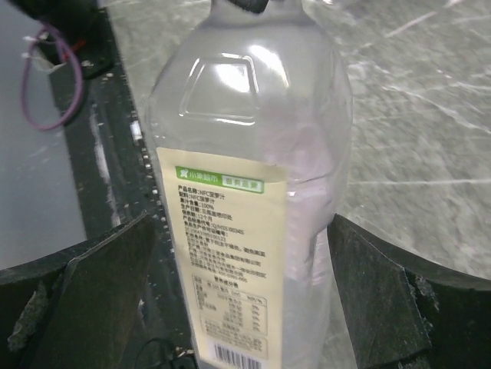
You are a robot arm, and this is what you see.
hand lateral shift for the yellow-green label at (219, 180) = 0.6 cm left
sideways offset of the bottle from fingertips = 0.7 cm right
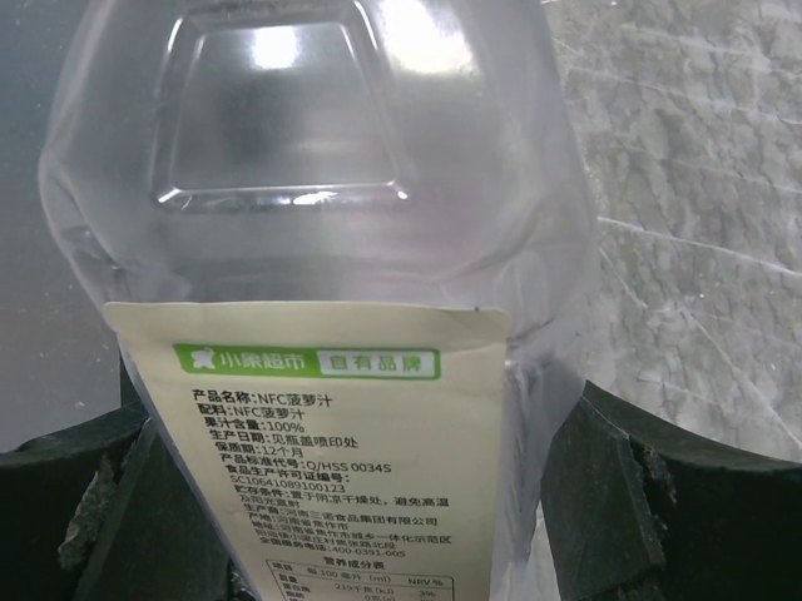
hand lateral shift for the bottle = 8.3 cm left
